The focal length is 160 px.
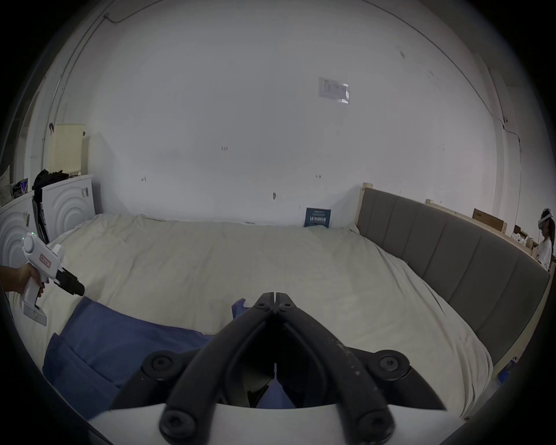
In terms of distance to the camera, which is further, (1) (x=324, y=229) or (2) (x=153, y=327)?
(1) (x=324, y=229)

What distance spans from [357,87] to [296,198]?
0.96m

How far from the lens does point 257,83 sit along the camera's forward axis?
0.80 metres

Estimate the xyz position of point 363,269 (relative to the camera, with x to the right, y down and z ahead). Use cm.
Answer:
(32.9, 17.9, 56.6)

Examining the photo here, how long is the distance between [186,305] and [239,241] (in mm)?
431

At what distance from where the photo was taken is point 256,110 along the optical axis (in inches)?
34.17

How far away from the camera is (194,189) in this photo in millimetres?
990

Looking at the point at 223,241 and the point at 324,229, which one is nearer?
the point at 223,241

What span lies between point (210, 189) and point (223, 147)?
278mm

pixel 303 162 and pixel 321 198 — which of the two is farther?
pixel 321 198

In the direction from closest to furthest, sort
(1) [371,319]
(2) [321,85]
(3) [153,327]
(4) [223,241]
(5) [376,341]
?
(3) [153,327] < (5) [376,341] < (1) [371,319] < (4) [223,241] < (2) [321,85]

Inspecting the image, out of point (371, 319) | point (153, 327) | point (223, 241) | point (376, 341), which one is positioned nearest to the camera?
point (153, 327)

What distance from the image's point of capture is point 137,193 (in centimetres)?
94.9

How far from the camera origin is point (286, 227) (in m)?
1.02

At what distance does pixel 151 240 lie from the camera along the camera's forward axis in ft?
2.07

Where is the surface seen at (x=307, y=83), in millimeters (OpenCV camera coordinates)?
(197, -924, 821)

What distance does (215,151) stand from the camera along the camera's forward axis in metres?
0.93

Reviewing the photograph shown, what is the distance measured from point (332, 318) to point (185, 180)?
1.11 metres

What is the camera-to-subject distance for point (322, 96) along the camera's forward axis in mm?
858

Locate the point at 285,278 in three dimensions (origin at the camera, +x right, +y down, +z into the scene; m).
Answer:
(0.025, 0.180, 0.514)

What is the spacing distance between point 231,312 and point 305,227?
774 millimetres

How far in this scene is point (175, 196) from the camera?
0.99 m

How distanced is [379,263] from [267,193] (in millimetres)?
755
